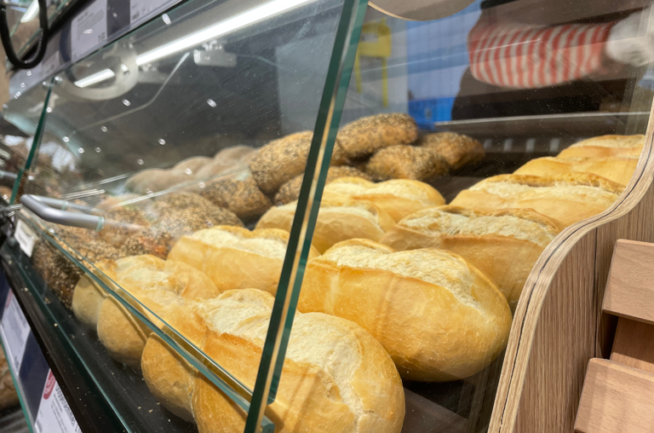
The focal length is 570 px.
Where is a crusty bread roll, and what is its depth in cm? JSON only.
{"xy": [412, 306], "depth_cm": 34.3}
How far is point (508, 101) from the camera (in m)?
0.467
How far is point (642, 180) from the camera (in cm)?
34.3
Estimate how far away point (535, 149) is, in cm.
45.6
